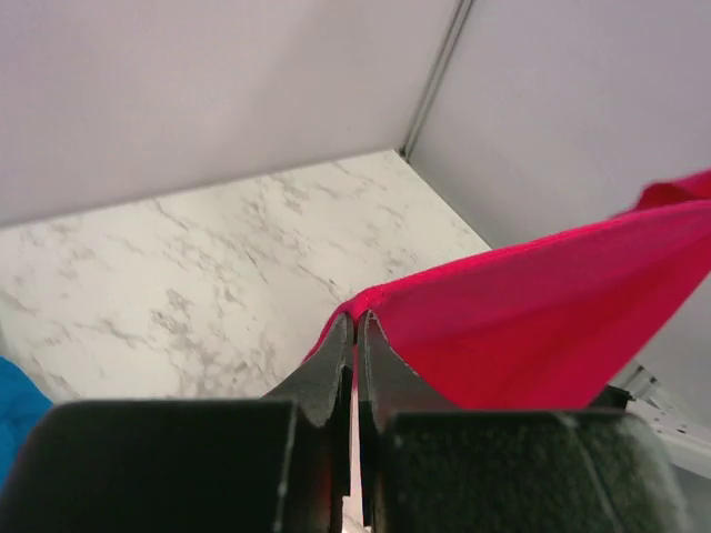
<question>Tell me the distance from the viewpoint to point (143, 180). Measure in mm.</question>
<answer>It's 805 mm away.</answer>
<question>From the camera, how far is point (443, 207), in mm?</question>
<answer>1060 mm.</answer>
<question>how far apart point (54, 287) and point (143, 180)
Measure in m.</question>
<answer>About 0.247 m.</answer>
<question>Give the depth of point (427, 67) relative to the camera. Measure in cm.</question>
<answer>It's about 103.3 cm away.</answer>
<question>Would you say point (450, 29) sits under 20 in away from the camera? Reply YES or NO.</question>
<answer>NO</answer>
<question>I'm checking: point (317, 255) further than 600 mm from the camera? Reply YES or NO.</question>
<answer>YES</answer>
